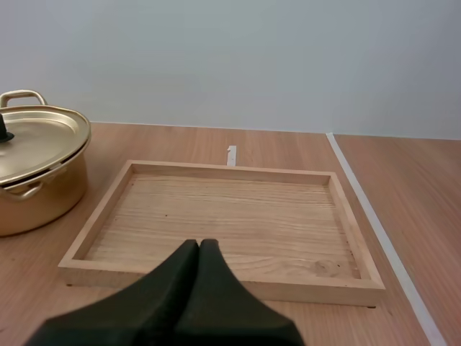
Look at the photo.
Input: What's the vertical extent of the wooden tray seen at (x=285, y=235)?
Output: 0.024 meters
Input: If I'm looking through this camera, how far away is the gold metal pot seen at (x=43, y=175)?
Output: 0.246 meters
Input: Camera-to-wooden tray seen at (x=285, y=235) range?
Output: 0.277 meters
